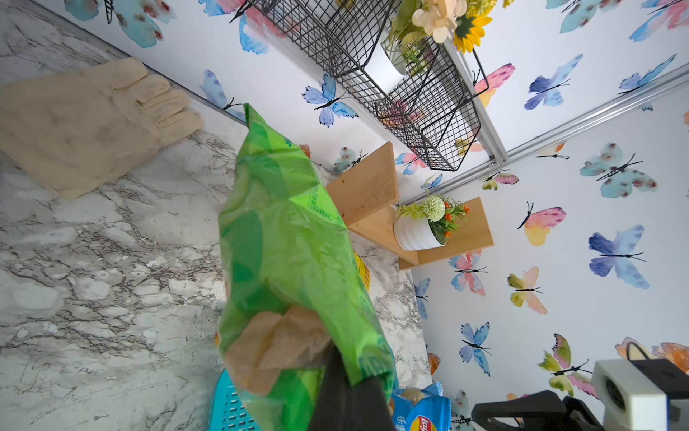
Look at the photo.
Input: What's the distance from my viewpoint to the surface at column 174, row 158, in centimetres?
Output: 40.4
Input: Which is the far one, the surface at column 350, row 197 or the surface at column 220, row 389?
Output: surface at column 350, row 197
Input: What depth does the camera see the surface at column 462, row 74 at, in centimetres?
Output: 50.5
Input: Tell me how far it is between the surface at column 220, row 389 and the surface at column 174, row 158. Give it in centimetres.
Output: 34.2
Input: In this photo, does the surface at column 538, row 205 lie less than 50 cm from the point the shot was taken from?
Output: no
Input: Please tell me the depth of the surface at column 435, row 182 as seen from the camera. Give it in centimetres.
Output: 91.3
